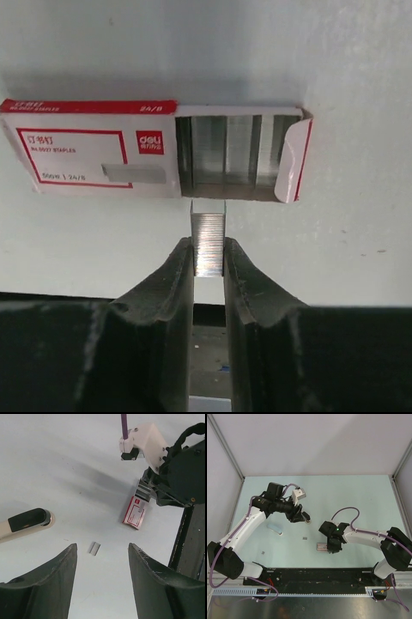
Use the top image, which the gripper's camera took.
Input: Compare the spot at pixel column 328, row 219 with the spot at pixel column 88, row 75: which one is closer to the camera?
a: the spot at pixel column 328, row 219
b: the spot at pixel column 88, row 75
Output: b
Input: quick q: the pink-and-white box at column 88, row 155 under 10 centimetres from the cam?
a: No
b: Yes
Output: a
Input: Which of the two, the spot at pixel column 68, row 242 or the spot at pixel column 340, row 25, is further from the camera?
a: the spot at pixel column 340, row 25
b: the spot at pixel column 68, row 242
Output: b
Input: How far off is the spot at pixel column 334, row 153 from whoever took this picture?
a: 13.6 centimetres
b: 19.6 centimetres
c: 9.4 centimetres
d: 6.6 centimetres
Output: a
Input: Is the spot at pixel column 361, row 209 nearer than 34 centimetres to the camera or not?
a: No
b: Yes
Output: b
